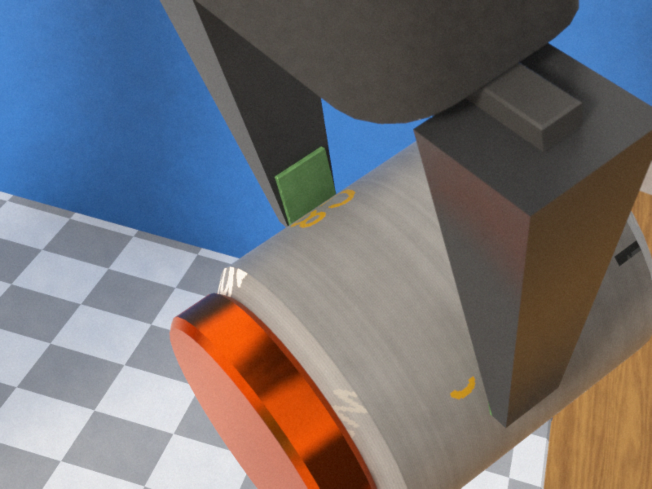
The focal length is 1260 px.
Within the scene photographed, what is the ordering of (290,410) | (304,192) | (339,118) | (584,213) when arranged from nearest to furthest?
(584,213), (290,410), (304,192), (339,118)

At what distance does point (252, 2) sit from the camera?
0.224m

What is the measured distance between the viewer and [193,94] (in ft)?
2.612

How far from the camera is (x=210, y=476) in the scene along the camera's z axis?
0.656 metres

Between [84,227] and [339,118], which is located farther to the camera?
[84,227]

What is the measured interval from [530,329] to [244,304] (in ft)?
0.268

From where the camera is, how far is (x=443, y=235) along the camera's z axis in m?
0.246

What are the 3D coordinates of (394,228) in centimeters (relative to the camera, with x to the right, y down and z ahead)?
(1.6, -0.4, 30.4)

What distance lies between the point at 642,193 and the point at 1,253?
7.940 feet

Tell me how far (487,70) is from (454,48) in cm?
1.1

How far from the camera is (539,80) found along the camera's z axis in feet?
0.713

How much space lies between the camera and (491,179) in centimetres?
21.2

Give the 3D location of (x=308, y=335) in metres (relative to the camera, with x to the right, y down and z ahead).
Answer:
(-0.004, 0.021, 0.290)

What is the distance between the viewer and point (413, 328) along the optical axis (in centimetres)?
29.2

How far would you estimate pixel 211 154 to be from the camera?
0.813 metres

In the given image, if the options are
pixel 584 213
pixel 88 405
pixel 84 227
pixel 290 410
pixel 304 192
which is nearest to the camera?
pixel 584 213

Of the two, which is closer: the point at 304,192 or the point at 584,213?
the point at 584,213

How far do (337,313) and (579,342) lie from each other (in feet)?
0.206

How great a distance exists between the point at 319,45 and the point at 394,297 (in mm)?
97

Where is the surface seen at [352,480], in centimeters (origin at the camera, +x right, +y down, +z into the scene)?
(0.6, 5.4, 29.1)

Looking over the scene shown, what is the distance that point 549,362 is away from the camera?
0.278 meters

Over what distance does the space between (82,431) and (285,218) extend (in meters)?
0.359

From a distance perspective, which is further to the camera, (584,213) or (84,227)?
(84,227)
